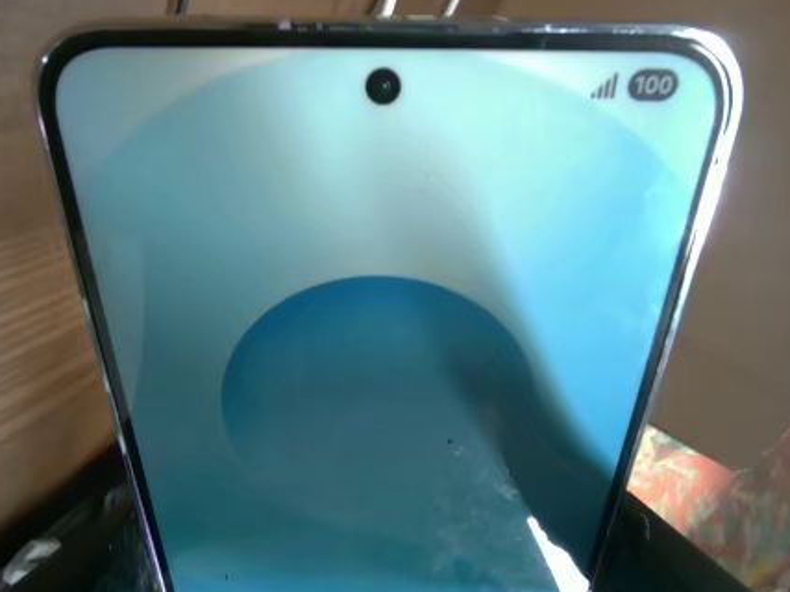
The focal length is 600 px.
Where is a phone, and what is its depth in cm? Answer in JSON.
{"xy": [387, 206], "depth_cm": 7.1}
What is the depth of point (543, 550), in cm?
9.5
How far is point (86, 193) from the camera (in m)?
0.07
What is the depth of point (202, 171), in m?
0.07
